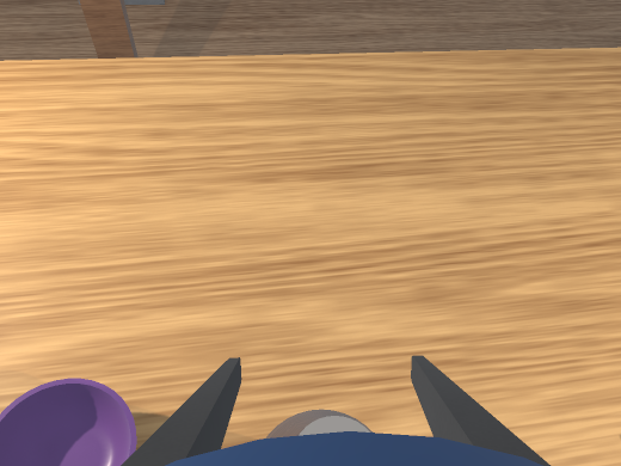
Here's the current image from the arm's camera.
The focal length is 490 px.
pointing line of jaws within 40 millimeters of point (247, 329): nope
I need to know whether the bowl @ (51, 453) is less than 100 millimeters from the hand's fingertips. nope
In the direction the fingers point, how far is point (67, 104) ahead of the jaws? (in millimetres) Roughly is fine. 298
